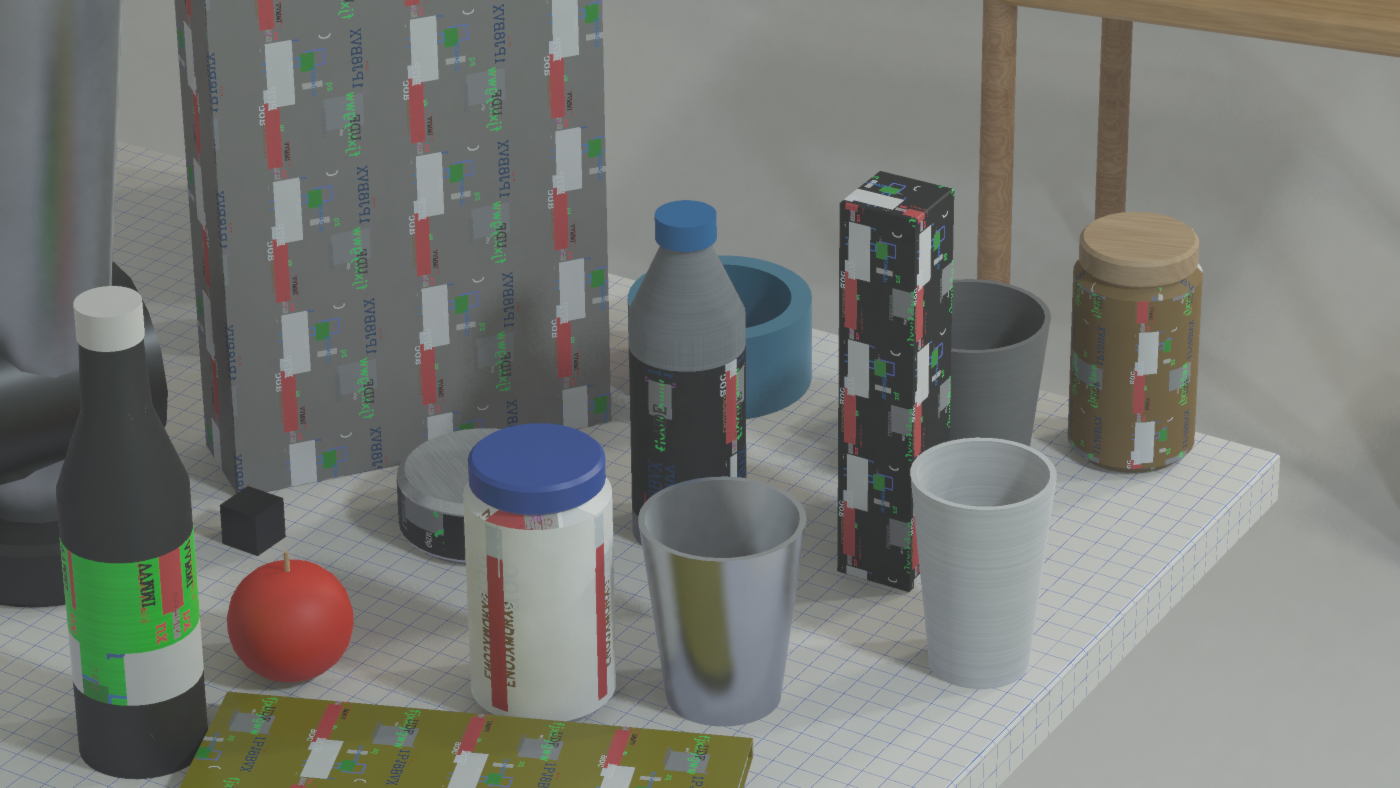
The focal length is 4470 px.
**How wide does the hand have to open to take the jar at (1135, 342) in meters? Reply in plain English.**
0.06 m or so.

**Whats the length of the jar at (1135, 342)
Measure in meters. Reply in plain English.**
Around 0.13 m, longest side.

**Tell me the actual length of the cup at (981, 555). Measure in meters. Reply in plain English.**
Approximately 0.12 m.

